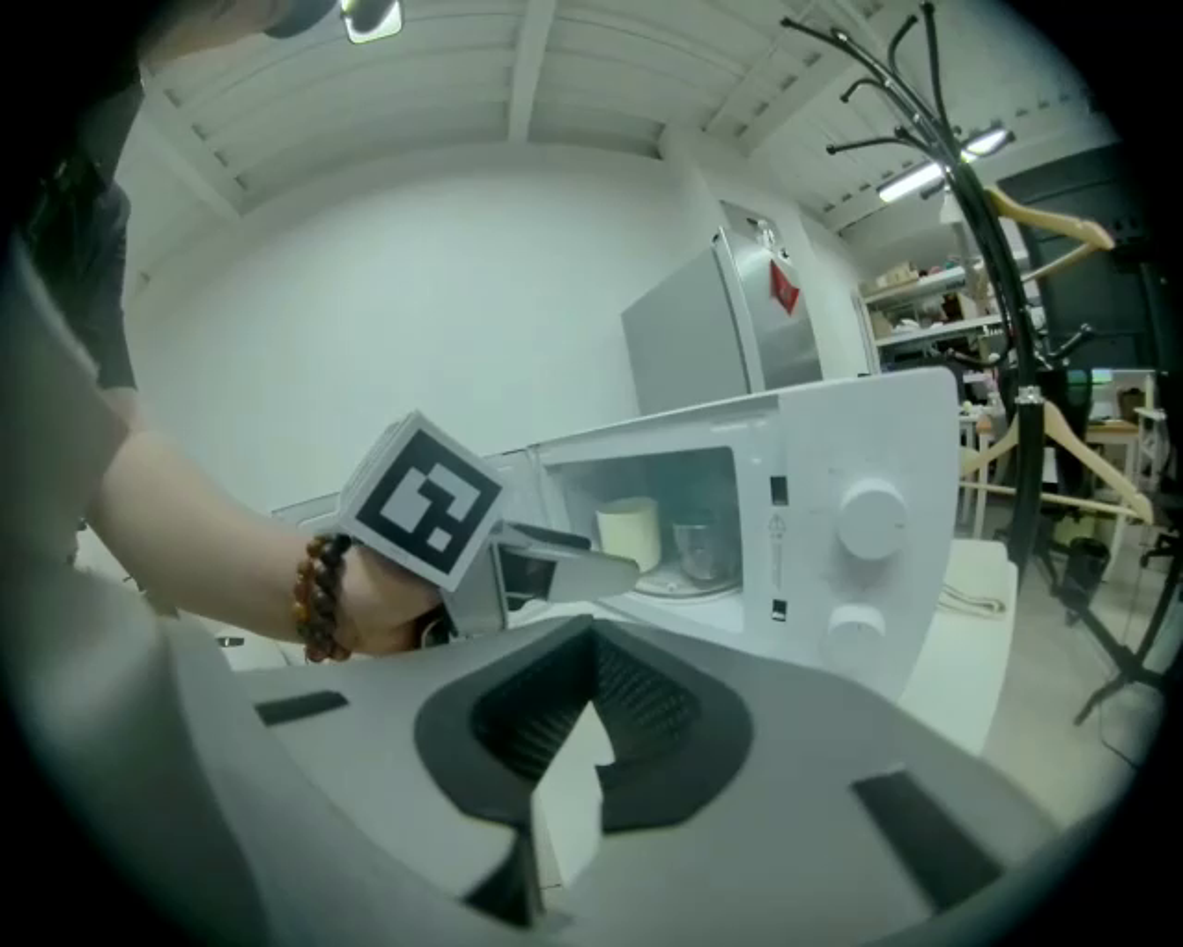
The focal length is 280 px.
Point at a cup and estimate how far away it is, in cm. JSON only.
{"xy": [631, 533], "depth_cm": 35.0}
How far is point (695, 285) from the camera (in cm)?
70.8
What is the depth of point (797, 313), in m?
0.722
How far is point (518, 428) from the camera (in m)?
1.002
